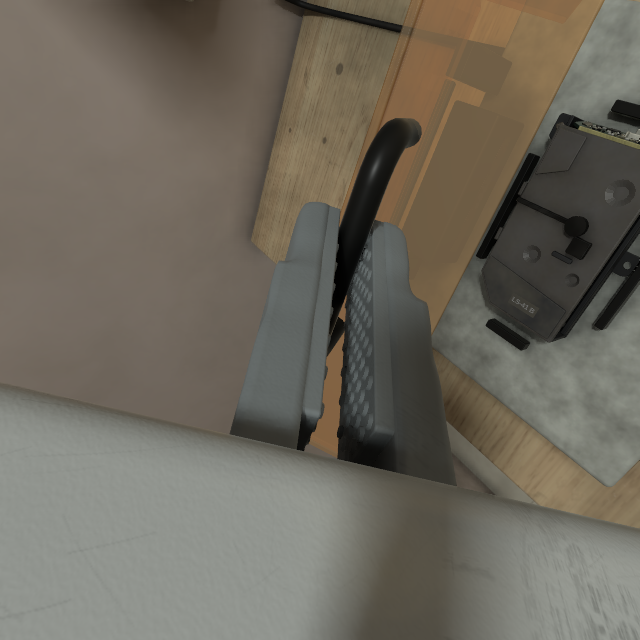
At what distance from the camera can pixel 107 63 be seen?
41.3cm

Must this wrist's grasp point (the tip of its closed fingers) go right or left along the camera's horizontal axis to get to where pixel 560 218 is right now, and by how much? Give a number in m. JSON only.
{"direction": "right", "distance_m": 0.125}

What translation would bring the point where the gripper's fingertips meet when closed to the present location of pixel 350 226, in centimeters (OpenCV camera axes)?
(-0.1, 1.0, -3.1)

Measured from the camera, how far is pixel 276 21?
0.483m

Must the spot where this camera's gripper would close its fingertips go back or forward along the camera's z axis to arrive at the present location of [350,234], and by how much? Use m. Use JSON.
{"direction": "back", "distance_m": 0.030}

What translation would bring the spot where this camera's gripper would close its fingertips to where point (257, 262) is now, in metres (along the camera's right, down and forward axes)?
(-0.104, -0.054, 0.522)

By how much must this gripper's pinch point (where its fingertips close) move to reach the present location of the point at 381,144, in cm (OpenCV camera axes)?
(0.6, -0.8, -3.7)

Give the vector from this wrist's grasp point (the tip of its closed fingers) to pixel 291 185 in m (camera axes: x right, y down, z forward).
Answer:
(-0.044, -0.134, 0.402)

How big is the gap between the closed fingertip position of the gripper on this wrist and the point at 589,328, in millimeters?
200

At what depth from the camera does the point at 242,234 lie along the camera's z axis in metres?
0.618

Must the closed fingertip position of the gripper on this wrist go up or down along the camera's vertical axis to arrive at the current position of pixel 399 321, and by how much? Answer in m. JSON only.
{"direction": "down", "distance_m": 0.034}

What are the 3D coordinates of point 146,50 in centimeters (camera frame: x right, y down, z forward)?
(-16.9, -26.3, 42.6)

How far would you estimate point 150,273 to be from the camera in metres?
0.566

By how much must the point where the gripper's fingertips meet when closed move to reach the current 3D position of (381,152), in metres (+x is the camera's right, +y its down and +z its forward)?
(0.006, -0.006, -0.038)

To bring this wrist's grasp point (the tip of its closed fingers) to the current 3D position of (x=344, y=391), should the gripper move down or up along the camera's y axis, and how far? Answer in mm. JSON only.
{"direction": "down", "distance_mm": 50}

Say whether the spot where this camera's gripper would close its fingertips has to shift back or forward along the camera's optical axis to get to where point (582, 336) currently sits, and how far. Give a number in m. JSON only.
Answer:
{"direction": "forward", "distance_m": 0.125}

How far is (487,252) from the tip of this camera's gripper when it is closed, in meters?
0.195

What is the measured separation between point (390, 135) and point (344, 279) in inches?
1.48
